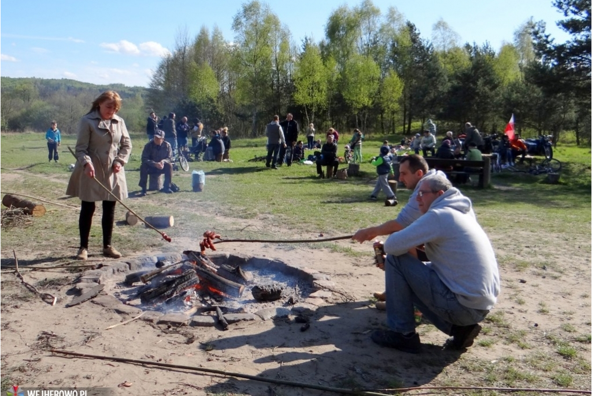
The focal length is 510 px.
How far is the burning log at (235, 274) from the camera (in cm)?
486.3
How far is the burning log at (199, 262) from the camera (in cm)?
488.7
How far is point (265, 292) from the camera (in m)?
4.488
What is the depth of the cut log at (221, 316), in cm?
384.0
